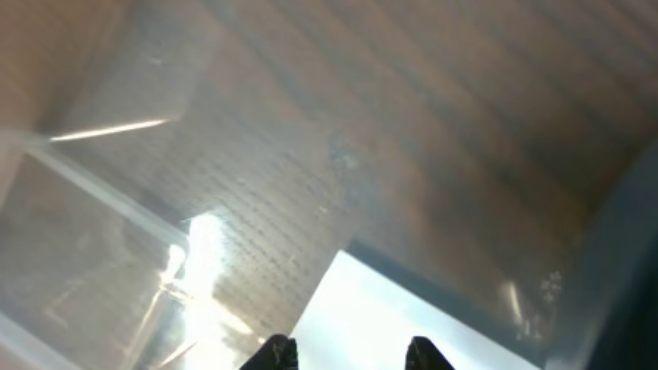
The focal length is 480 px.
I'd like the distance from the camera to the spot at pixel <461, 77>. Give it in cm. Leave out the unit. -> 13.5
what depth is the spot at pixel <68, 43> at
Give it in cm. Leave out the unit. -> 16.2
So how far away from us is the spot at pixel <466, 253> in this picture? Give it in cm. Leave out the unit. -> 13.9
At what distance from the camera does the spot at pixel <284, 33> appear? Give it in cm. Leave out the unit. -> 14.5
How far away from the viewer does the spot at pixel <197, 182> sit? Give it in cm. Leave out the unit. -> 15.6
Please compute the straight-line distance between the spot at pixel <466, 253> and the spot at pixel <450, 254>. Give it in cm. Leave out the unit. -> 0.5
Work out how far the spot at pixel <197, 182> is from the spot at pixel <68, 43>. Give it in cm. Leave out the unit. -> 6.5
